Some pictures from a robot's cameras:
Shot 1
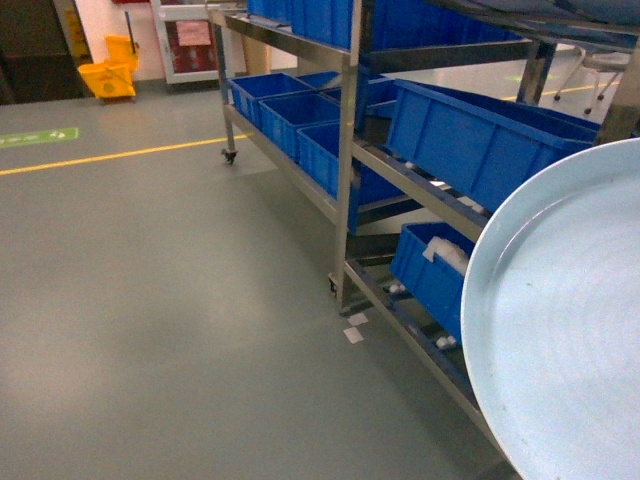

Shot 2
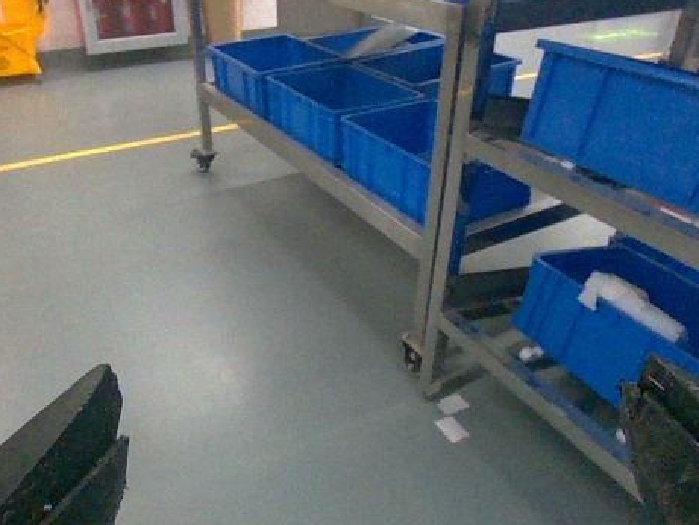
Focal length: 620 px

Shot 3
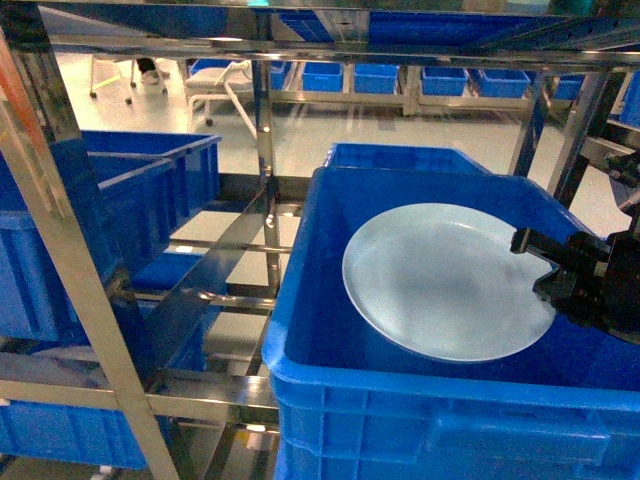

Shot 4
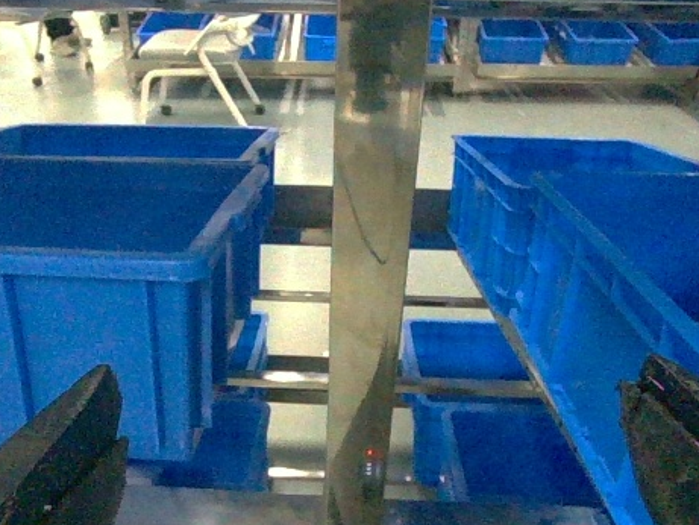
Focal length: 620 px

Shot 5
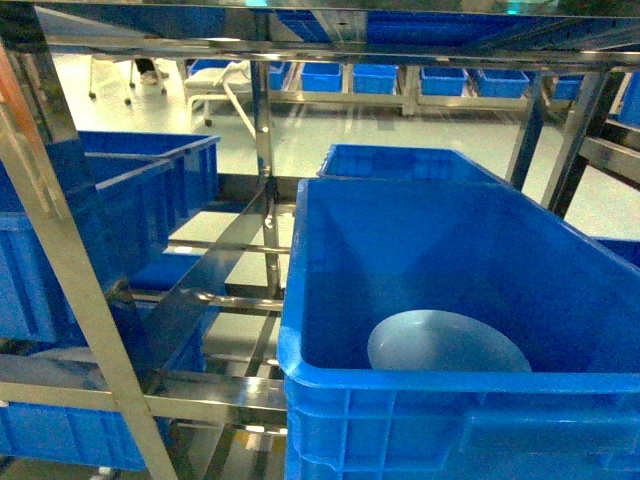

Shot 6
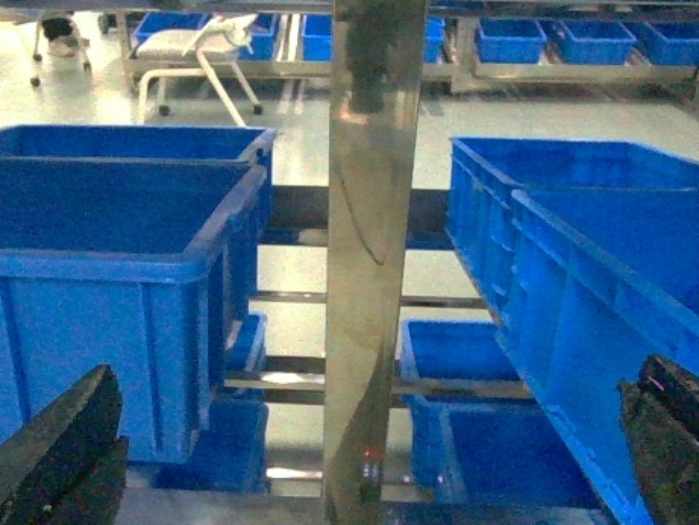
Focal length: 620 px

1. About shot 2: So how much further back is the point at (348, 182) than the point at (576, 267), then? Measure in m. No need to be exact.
0.3 m behind.
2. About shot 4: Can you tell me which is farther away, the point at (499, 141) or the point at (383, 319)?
Farther: the point at (499, 141)
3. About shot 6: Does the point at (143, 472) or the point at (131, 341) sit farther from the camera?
It's the point at (143, 472).
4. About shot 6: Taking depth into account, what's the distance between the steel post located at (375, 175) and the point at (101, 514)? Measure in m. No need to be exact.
Best guess: 0.2 m.
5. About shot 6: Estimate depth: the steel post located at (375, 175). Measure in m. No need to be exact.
Looks like 0.3 m.
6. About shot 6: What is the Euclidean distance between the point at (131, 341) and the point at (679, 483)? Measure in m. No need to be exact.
I get 0.4 m.
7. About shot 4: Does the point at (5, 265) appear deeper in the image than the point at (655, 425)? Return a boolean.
true
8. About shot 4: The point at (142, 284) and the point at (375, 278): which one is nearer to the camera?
Closer: the point at (375, 278)
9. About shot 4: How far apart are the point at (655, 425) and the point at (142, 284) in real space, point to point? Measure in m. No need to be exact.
It's about 0.4 m.
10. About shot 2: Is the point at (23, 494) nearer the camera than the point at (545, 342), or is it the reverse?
Should be the point at (23, 494).
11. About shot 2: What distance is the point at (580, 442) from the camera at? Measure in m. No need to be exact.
The depth is 1.1 m.
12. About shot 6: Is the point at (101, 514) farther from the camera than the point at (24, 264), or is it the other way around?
The point at (24, 264) is more distant.
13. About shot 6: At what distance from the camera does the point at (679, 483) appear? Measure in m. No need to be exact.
0.1 m or so.
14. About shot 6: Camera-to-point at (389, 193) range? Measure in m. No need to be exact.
0.3 m from the camera.
